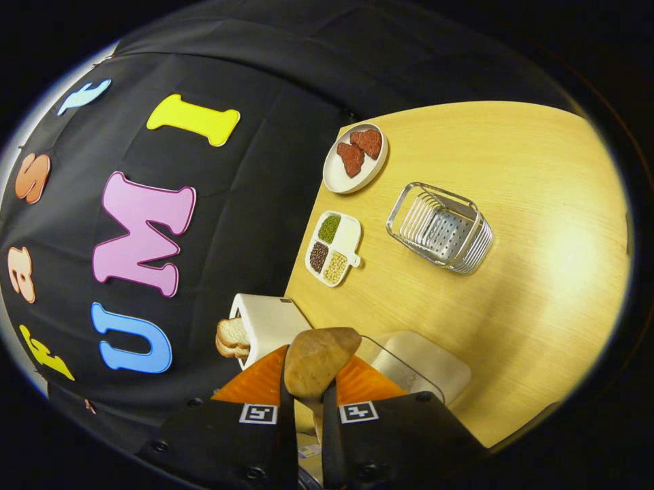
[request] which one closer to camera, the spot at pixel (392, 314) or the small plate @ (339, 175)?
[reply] the spot at pixel (392, 314)
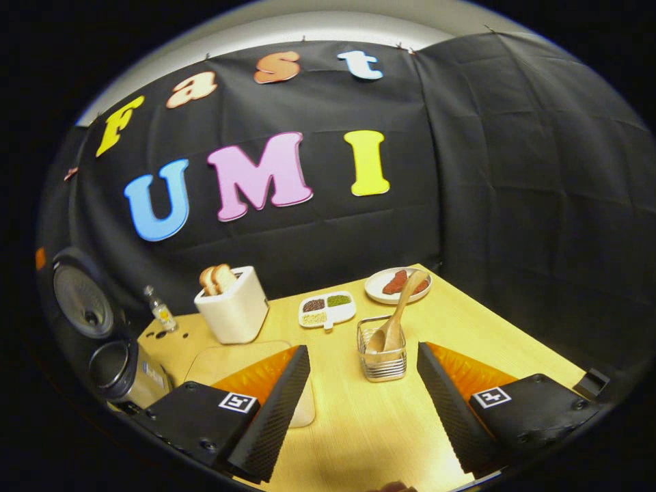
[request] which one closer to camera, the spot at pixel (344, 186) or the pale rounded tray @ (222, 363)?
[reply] the pale rounded tray @ (222, 363)
